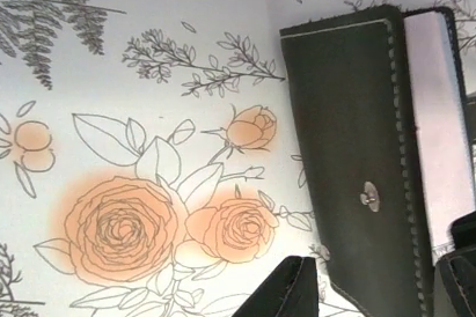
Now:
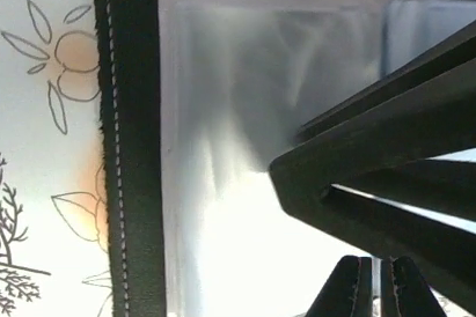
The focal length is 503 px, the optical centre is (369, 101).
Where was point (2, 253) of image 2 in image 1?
[5, 293]
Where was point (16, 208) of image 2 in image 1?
[9, 258]
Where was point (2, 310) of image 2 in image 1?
out of view
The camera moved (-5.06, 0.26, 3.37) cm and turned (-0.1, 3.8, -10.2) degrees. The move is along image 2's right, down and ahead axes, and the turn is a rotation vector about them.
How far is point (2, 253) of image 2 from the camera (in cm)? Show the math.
Same point in image 1: (5, 293)
Lens distortion: too large to triangulate
Estimated depth ≈ 12.4 cm
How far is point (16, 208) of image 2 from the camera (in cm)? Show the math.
Same point in image 1: (9, 258)
Lens distortion: too large to triangulate
Estimated depth ≈ 12.3 cm
